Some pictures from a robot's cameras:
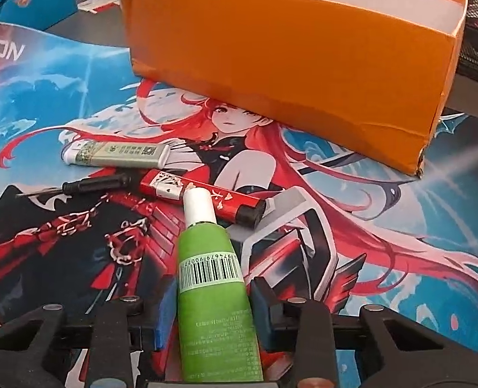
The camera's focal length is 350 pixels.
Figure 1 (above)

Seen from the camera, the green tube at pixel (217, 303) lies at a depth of 12cm.
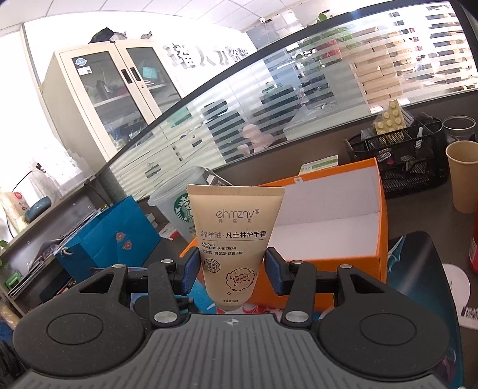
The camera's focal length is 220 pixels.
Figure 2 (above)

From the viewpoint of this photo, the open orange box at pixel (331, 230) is 36cm away.
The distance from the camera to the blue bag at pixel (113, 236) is 58cm.
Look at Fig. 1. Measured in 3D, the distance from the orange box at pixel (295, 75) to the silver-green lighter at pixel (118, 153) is 13cm.
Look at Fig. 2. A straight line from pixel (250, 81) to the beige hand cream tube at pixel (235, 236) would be 44cm long.
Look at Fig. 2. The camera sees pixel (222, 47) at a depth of 285cm.
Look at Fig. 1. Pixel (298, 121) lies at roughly 25cm from the camera.
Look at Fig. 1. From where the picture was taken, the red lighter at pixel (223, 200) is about 20cm away.
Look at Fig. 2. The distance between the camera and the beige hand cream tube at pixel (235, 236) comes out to 11cm.
